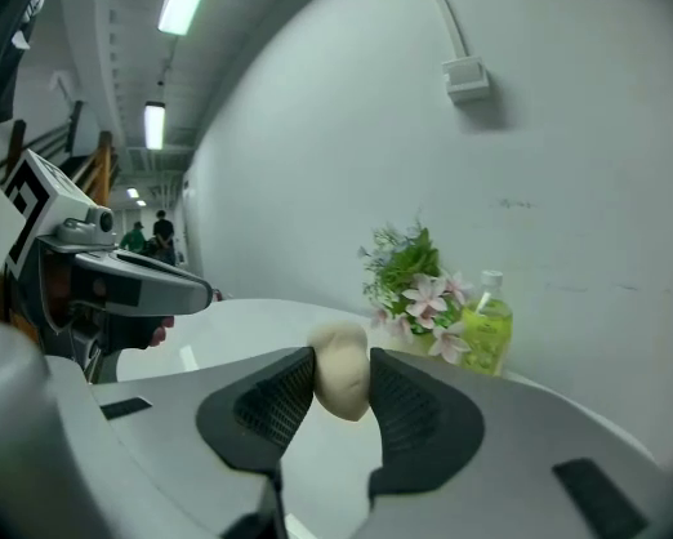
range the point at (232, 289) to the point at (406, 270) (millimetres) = 1588
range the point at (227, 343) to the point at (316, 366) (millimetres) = 462
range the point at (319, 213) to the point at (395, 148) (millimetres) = 333
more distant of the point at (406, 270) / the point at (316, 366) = point at (406, 270)
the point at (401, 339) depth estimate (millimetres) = 353
